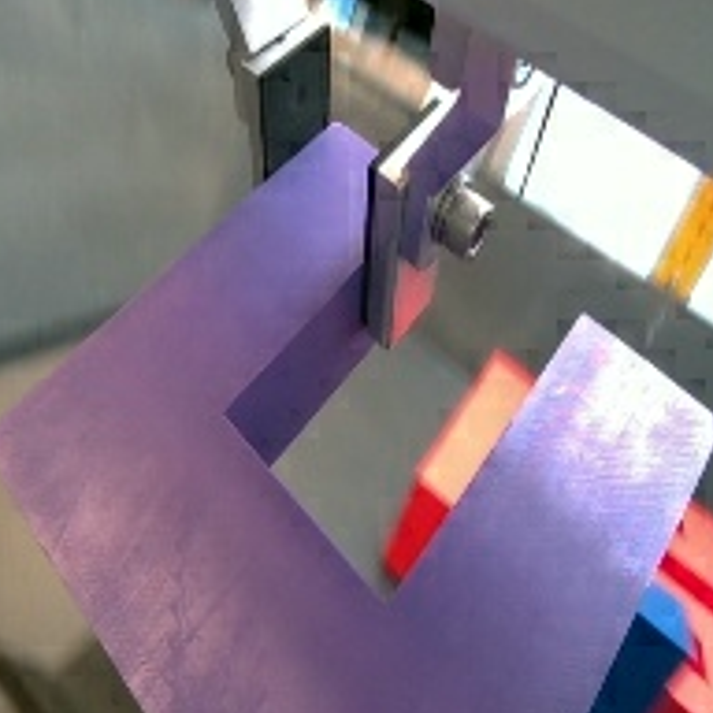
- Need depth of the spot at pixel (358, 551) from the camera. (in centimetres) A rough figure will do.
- 35 centimetres
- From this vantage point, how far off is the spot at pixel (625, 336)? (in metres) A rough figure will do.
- 0.57 metres
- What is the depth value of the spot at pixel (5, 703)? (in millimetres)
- 196 millimetres
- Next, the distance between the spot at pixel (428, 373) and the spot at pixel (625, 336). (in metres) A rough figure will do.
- 0.19 metres
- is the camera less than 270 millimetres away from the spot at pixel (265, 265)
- yes
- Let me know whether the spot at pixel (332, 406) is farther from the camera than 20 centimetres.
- yes
